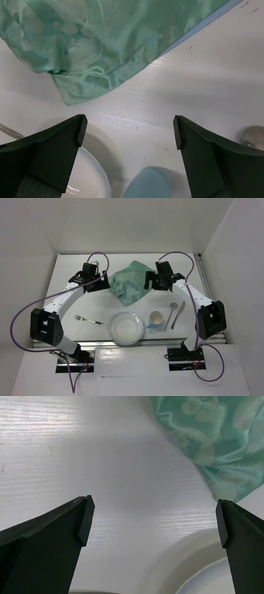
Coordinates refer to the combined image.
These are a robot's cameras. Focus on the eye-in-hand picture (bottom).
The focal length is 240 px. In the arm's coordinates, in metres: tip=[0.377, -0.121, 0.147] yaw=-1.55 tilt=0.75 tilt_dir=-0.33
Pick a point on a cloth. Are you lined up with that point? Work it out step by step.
Cloth: at (243, 406)
Spot straight below the gripper: (123, 471)
Gap right in the image ≈ 0.099 m
Gap up in the image ≈ 0.066 m
Image right, in the arm's axes = (cos(yaw), sin(yaw)) = (cos(-1.55), sin(-1.55)) = (0.021, -1.000)
Image up, in the arm's axes = (-sin(yaw), cos(yaw)) = (1.000, 0.021)
Move = gap right · image right + gap up · image up = 0.099 · (0.021, -1.000) + 0.066 · (1.000, 0.021) = (0.068, -0.098) m
New position = tip + move = (0.377, -0.121) + (0.068, -0.098) = (0.445, -0.219) m
Distance to move = √(0.068² + (-0.098)²) = 0.119 m
Lined up (within 0.02 m)? 0.119 ≥ 0.02, so no
